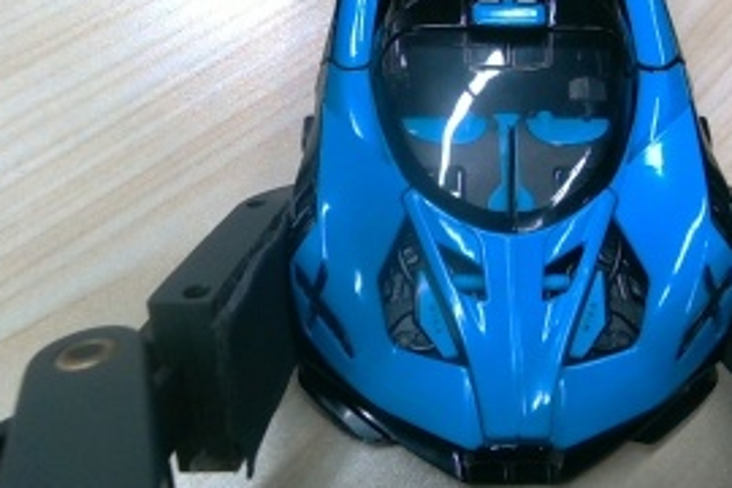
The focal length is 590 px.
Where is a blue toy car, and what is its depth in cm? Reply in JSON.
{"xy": [513, 242], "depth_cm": 7.9}
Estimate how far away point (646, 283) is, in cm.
7.7
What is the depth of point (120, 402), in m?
0.052
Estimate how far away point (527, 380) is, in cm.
7.3
